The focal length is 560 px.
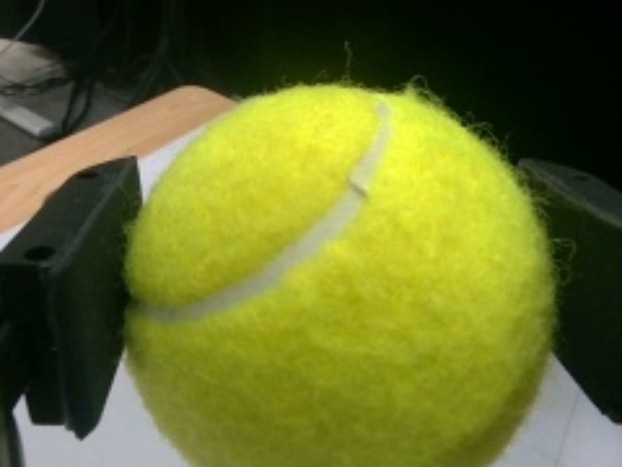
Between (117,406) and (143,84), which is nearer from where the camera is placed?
(117,406)

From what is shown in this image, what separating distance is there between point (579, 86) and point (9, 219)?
103.1 centimetres

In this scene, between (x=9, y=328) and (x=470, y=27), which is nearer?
(x=9, y=328)

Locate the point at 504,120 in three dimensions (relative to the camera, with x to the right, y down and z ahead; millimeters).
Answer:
(412, -241, 1224)

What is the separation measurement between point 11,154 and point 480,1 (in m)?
1.318

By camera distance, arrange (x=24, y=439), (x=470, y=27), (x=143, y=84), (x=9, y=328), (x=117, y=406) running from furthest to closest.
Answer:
1. (x=143, y=84)
2. (x=470, y=27)
3. (x=117, y=406)
4. (x=24, y=439)
5. (x=9, y=328)

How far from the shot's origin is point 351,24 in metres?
1.359

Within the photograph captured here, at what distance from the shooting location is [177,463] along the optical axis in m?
0.292

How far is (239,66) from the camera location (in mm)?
1600

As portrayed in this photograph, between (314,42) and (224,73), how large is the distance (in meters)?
0.319

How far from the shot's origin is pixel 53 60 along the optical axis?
2.107 m

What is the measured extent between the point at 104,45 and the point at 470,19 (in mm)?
1161

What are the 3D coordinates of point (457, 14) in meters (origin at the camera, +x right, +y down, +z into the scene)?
(0.302, -0.453, 1.184)

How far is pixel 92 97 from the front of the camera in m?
1.927

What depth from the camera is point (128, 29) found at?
168.8 cm

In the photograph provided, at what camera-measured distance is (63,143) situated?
0.548 meters

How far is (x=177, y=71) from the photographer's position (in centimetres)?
155.5

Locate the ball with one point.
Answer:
(338,307)
